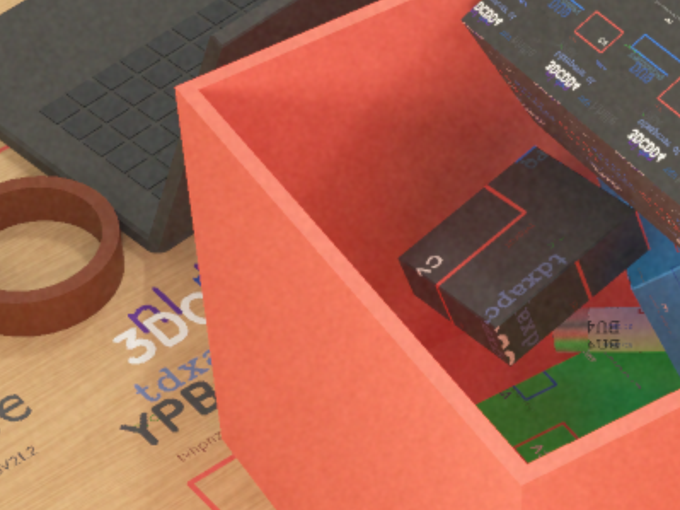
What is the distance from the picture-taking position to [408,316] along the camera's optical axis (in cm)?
121.7

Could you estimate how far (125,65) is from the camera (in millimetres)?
1395

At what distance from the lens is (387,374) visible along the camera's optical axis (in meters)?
0.967

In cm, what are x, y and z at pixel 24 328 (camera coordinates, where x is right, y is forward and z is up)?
(-15.7, 126.2, -3.7)

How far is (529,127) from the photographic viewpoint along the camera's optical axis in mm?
1180

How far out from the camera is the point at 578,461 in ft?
2.955

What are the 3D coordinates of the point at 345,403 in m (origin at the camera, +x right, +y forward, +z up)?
(0.002, 1.026, -0.060)

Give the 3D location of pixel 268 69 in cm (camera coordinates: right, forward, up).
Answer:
(-3.0, 106.9, 7.8)

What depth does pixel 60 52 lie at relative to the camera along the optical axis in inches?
55.38

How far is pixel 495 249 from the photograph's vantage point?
1.095 m

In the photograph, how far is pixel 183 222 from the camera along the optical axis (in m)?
1.287

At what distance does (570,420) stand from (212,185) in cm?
22.4

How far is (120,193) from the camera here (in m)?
1.320
